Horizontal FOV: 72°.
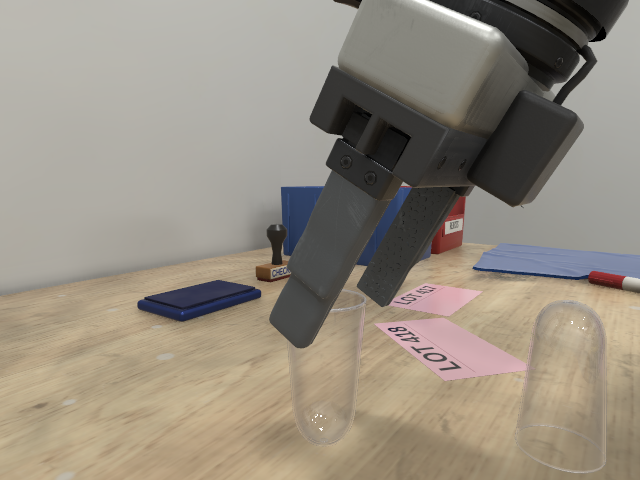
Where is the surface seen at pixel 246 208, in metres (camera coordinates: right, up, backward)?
(-0.141, 0.060, -0.850)

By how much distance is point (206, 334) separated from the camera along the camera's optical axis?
0.395 metres

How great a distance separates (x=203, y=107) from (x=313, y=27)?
0.380 metres

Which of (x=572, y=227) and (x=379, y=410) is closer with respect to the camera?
(x=379, y=410)

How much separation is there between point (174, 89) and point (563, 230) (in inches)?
44.12

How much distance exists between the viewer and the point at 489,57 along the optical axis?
11.8 centimetres

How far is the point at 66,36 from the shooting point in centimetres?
56.1

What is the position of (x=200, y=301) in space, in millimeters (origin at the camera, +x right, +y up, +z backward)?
(-122, -63, -450)

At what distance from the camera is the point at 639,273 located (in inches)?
25.72

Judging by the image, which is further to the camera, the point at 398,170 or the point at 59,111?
the point at 59,111

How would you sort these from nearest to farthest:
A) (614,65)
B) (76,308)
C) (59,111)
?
(76,308) < (59,111) < (614,65)

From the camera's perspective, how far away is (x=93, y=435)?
0.239m

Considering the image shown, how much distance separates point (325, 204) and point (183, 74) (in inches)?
25.27

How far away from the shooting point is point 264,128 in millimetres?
872

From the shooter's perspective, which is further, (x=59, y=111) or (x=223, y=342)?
(x=59, y=111)

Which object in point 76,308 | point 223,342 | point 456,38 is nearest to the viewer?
point 456,38

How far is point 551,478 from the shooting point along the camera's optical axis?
0.678 ft

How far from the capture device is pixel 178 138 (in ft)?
2.332

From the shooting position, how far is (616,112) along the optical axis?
46.44 inches

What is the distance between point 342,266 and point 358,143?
4.6cm

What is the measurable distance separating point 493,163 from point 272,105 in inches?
30.87

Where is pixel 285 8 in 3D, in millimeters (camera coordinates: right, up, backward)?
(-70, 467, -894)

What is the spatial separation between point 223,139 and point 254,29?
0.224m
